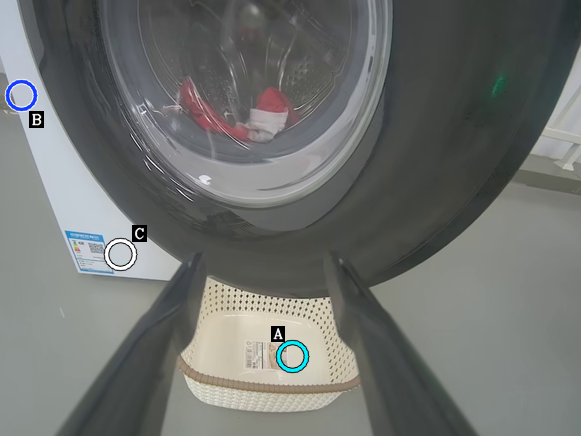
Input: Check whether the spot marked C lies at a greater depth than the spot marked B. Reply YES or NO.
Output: YES
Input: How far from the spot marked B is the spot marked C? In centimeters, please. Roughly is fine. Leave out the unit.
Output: 31
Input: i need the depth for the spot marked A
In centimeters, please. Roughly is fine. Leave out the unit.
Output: 55
